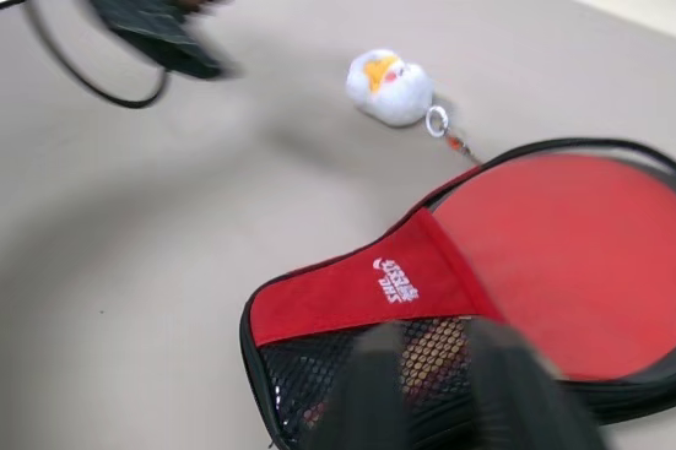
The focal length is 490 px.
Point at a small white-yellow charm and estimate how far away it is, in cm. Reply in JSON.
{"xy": [390, 86], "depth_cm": 34.1}
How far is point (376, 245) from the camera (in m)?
0.276
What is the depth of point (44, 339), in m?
0.277
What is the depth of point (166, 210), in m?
0.325
